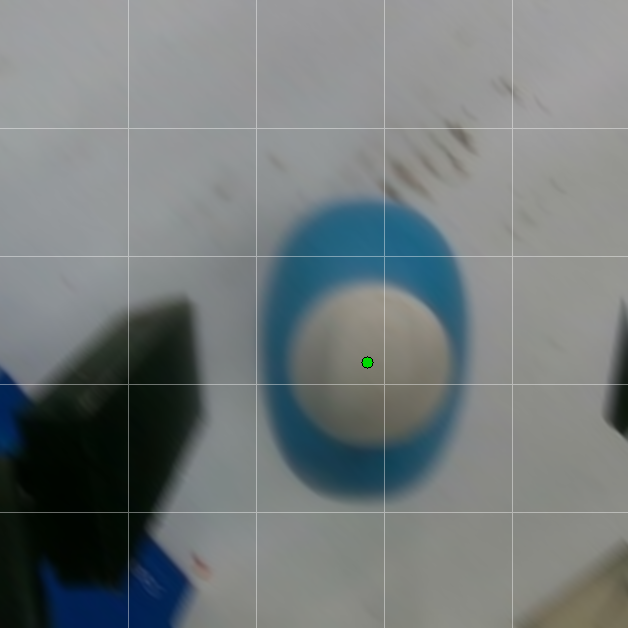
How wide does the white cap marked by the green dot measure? 3.1 cm
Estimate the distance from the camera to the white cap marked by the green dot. 10.5 cm
